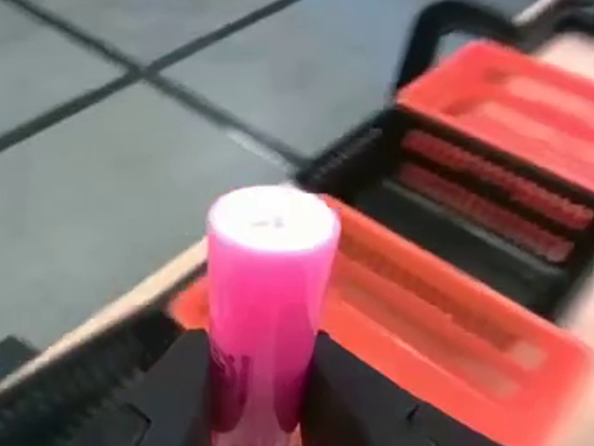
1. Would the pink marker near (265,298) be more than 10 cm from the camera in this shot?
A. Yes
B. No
B
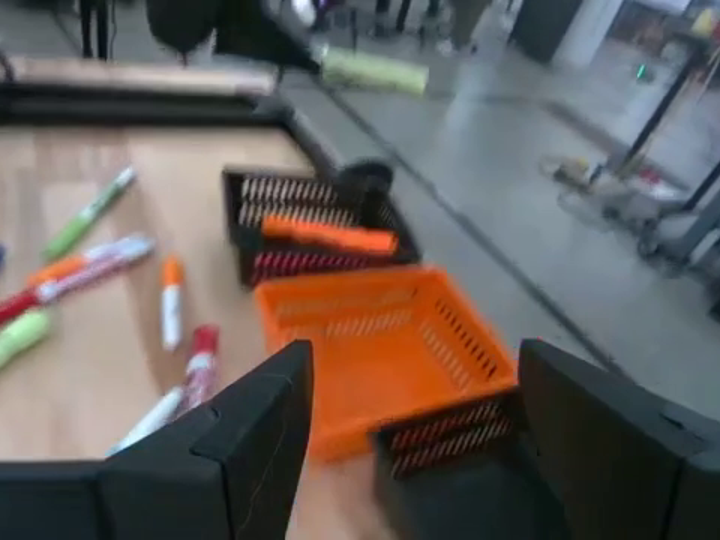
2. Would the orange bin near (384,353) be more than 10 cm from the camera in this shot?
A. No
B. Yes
B
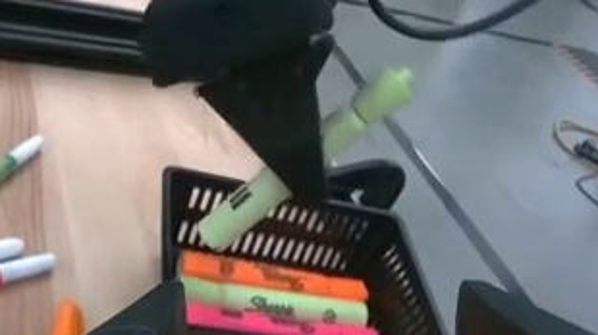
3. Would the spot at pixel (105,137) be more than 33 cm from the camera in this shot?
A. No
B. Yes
B
